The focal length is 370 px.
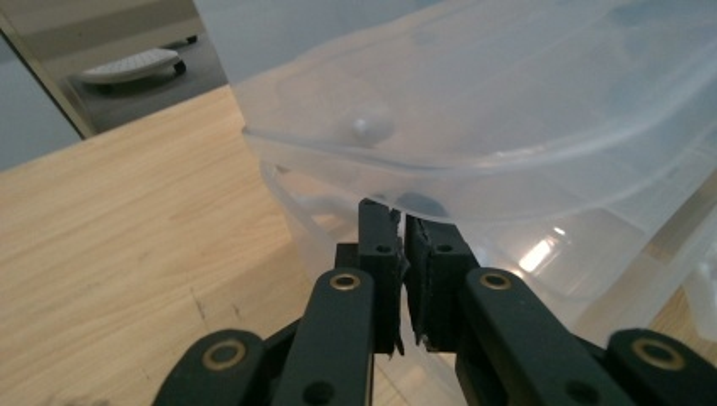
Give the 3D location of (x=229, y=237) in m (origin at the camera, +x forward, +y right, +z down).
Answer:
(0.299, -0.106, 0.029)

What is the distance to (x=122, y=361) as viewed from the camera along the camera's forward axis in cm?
23.4

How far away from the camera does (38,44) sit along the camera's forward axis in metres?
1.026

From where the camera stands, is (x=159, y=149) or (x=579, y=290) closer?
(x=579, y=290)

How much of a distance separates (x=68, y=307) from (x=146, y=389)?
9.9cm

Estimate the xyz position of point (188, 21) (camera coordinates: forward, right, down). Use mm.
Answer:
(1226, -574, -610)

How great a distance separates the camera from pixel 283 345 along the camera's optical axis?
0.068 metres

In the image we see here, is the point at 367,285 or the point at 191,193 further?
the point at 191,193

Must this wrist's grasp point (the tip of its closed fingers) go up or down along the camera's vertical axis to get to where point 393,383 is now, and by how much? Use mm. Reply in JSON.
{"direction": "down", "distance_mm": 99}

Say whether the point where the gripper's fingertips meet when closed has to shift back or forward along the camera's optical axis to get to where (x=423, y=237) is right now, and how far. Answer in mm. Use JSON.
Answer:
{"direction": "back", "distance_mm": 25}

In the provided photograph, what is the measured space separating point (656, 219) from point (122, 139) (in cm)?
51.1

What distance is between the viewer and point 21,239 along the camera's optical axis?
1.015ft

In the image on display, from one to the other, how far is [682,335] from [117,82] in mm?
1913

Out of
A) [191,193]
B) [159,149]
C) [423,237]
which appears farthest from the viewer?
[159,149]

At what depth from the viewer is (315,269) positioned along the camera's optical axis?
259mm

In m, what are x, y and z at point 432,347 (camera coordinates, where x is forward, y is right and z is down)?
(0.085, 0.017, 0.034)

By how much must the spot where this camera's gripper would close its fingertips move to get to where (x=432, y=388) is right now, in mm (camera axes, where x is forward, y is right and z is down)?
(99, 33, 101)

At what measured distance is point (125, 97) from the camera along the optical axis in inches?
62.43

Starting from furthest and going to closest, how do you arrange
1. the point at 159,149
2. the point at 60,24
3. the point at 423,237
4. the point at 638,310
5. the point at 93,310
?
1. the point at 60,24
2. the point at 159,149
3. the point at 93,310
4. the point at 638,310
5. the point at 423,237

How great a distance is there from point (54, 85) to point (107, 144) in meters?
0.991

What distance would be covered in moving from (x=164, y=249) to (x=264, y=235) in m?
0.080

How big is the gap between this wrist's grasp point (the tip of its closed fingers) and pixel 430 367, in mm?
145

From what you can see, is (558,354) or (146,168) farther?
(146,168)

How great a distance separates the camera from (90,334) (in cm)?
24.8

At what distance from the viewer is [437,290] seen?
0.082 metres

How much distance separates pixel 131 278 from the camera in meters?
0.277

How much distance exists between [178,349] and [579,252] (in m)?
0.287
